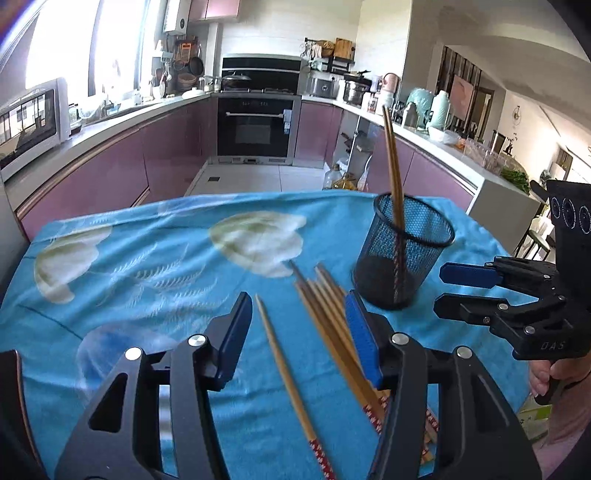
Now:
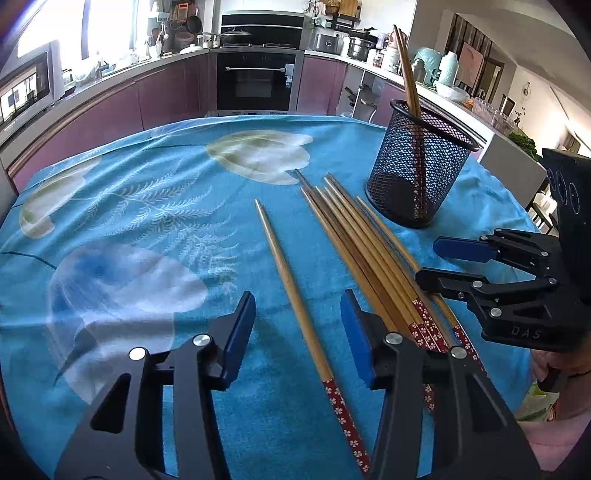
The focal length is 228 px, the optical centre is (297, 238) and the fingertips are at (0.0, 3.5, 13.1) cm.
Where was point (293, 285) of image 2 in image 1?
[286, 370]
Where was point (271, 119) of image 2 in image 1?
[268, 198]
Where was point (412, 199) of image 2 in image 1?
[392, 286]
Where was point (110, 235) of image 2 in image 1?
[132, 319]
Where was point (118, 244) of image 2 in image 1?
[140, 328]
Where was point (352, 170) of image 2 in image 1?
[341, 255]
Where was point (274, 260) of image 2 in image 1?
[272, 349]
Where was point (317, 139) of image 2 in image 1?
[310, 221]
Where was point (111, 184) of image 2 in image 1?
[125, 263]
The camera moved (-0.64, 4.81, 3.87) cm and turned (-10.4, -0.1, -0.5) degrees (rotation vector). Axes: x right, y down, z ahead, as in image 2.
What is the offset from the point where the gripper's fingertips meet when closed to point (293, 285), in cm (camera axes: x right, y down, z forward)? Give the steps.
Same point in image 1: (286, 370)
Lens distortion: too large to triangulate
Estimated depth ≈ 14.3 cm
Right of the camera = (x - centre x) × depth / focal length = (293 - 297) × 14.3 / 228 = -0.3 cm
Down from the camera = (y - centre y) × depth / focal length = (285 - 238) × 14.3 / 228 = 2.9 cm
From the fingertips = (right, down, depth) - fingertips = (-0.3, 2.9, 14.3) - (0.0, 3.5, 13.1) = (-0.3, -0.6, 1.2) cm
Would the fingertips close on that exact spot? maybe
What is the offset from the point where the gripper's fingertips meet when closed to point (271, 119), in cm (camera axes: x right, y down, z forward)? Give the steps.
Same point in image 1: (268, 198)
Lens distortion: too large to triangulate
Estimated depth ≈ 29.7 cm
Right of the camera ≈ -3.8 cm
Down from the camera ≈ -17.3 cm
From the fingertips = (right, down, depth) - fingertips = (-3.8, -17.3, 29.7) - (0.0, 3.5, 13.1) = (-3.8, -20.8, 16.6) cm
Would the fingertips close on that exact spot? no
